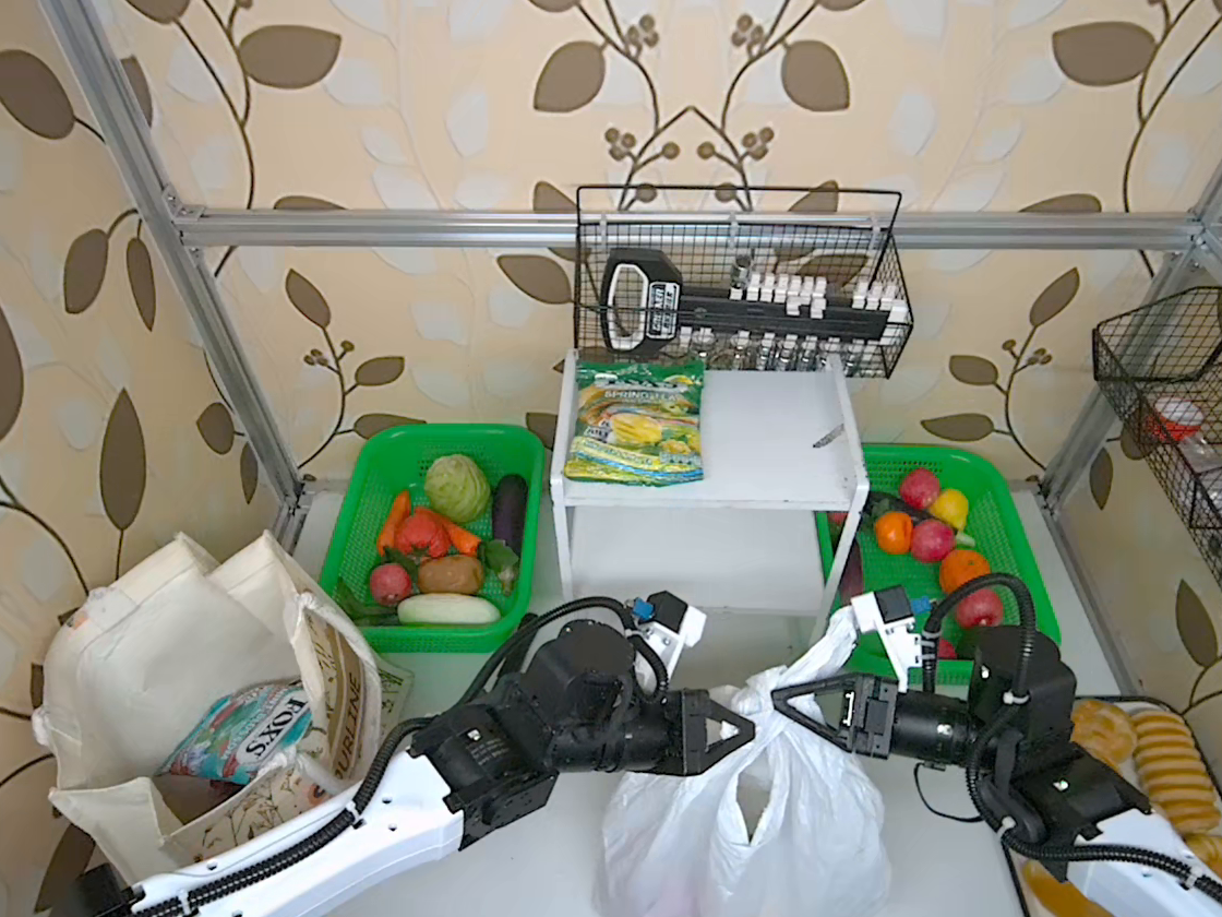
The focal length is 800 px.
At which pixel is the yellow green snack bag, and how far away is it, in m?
(637, 424), 0.784 m
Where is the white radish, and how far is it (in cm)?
(421, 609), 103.4 cm
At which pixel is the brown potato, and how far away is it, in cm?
(439, 574), 104.5 cm
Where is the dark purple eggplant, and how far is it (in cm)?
(510, 522), 112.3 cm
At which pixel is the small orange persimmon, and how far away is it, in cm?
(894, 530), 110.4 cm
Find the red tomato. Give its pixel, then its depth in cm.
(423, 530), 108.5 cm
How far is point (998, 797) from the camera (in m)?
0.597
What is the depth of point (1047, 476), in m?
1.241
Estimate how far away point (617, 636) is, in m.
0.570
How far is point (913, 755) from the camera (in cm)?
65.7
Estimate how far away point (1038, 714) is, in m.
0.570
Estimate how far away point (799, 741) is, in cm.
70.4
